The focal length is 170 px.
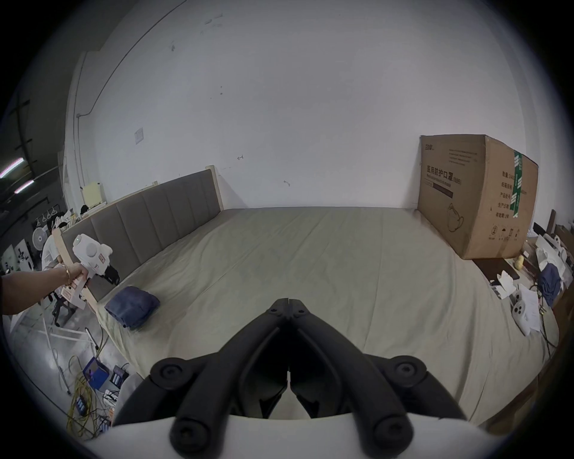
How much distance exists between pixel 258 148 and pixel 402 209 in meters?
1.074

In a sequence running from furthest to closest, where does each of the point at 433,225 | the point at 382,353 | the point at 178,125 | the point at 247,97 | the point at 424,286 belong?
the point at 178,125, the point at 247,97, the point at 433,225, the point at 424,286, the point at 382,353

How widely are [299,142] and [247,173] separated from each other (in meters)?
0.451

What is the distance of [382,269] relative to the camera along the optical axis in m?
0.498

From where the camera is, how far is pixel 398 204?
0.994m

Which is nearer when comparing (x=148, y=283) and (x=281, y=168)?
(x=148, y=283)

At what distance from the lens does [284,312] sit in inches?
3.58

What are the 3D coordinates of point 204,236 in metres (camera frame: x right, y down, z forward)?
(-0.477, 0.038, 0.909)

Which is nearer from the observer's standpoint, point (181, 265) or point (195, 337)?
point (195, 337)

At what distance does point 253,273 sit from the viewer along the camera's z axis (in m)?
0.567

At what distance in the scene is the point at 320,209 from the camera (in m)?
1.075

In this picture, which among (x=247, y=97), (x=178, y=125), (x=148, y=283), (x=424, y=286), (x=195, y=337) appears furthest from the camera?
(x=178, y=125)

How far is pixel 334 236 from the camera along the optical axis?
29.13 inches

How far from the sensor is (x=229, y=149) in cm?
115.1

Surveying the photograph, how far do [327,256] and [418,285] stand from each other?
1.110 feet

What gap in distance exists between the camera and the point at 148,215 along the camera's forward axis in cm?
71.1

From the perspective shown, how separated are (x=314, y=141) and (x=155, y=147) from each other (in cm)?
159.6

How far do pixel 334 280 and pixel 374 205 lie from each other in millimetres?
783

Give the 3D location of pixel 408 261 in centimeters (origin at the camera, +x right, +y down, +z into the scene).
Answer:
(44.2, 11.3, 51.0)

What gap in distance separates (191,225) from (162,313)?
735 millimetres

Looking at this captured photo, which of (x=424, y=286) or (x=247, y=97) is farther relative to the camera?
(x=247, y=97)

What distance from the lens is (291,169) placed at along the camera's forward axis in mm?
1109

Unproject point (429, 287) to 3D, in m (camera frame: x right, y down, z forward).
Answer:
(0.436, 0.175, 0.383)
